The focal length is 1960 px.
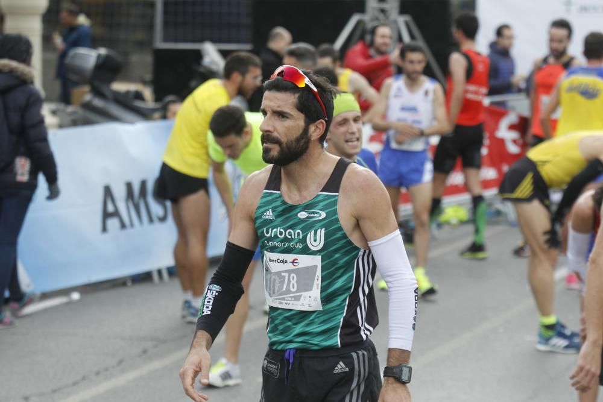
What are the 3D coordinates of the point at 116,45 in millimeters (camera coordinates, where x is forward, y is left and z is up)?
(45719, 4301, 3621)

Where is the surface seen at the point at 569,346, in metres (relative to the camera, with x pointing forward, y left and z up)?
(13.51, -1.84, -1.00)

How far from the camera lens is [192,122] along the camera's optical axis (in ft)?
47.3

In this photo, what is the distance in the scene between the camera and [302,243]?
6738 millimetres

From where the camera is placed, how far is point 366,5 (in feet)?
97.0

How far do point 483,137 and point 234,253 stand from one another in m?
13.3

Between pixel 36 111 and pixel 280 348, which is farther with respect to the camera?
pixel 36 111

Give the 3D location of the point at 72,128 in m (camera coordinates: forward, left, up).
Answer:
(16.72, 1.95, 0.62)

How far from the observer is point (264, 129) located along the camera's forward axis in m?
6.66

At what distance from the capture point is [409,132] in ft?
55.9

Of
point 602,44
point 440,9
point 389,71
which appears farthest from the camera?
point 440,9

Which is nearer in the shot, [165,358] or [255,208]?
[255,208]

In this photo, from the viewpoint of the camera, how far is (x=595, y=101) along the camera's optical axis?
55.4 ft

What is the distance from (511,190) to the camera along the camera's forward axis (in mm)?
13281

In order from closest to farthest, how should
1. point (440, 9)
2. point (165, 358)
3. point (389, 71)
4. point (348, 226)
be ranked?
point (348, 226) → point (165, 358) → point (389, 71) → point (440, 9)

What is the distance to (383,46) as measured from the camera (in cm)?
2177

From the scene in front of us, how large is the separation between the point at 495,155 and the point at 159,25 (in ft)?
31.2

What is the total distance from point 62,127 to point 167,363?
9.92 metres

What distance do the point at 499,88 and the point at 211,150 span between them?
46.7 feet

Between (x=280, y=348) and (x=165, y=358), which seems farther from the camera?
(x=165, y=358)

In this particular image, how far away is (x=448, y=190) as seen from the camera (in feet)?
78.6

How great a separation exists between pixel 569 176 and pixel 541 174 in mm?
296

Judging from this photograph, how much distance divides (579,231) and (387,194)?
3.33 metres
